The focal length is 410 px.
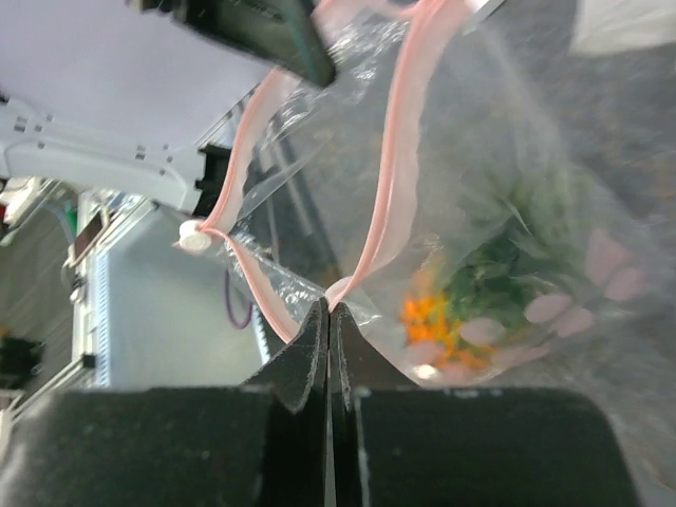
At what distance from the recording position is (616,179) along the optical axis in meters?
0.36

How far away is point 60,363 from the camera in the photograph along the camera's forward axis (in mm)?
2521

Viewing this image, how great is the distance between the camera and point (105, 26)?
0.59 meters

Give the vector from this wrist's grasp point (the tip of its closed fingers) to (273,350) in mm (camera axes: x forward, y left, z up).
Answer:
(377, 78, -101)

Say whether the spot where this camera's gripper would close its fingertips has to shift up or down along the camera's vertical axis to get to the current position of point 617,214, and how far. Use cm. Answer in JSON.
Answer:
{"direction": "up", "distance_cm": 5.5}

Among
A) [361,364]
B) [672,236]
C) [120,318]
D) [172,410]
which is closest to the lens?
[172,410]

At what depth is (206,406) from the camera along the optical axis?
3.4 centimetres

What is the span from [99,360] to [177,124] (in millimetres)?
458

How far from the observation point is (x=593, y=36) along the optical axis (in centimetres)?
22.1

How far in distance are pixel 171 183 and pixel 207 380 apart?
0.28 metres

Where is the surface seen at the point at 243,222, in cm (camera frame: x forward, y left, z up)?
(61.9, 13.9, 4.8)

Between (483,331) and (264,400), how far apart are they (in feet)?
1.14

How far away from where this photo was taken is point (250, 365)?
53.8cm

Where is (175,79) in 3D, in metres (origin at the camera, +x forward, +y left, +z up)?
(0.692, 0.270, 0.295)

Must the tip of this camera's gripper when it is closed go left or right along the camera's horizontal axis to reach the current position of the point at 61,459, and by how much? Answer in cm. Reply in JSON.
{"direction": "left", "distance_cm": 1.9}

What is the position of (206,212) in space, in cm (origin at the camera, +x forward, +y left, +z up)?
(48.0, 15.1, 4.8)

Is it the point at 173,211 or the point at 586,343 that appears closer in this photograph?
the point at 586,343

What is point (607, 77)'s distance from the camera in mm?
397

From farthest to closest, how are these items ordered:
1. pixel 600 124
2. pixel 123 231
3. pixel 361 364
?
1. pixel 123 231
2. pixel 600 124
3. pixel 361 364

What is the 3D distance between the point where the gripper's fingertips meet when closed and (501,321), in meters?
0.25

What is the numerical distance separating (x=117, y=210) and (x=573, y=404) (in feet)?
3.31

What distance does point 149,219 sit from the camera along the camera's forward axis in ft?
2.68

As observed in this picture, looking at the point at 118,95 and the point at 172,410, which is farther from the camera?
the point at 118,95

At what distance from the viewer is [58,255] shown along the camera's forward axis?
309.6cm

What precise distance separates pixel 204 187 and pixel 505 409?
1.518 feet

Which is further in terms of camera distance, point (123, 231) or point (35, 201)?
point (35, 201)

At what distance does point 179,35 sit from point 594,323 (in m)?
0.68
